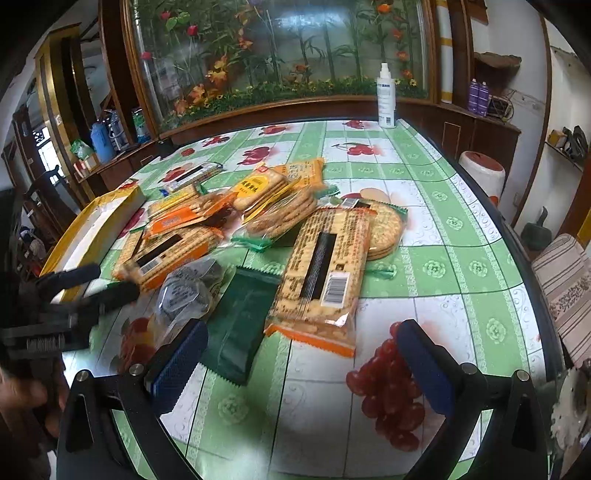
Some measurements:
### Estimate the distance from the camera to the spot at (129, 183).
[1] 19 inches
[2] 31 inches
[1] 19 inches

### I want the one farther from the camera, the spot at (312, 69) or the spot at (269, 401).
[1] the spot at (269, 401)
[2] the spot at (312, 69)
[2] the spot at (312, 69)

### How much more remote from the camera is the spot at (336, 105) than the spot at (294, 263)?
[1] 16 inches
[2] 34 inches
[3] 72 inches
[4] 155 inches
[2] 34 inches

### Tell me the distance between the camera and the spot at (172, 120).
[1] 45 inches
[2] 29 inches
[1] 45 inches

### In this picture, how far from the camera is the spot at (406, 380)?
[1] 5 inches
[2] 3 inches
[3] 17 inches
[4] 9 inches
[1] 5 inches

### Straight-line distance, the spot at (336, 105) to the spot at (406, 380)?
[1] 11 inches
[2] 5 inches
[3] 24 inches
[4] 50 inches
[4] 50 inches

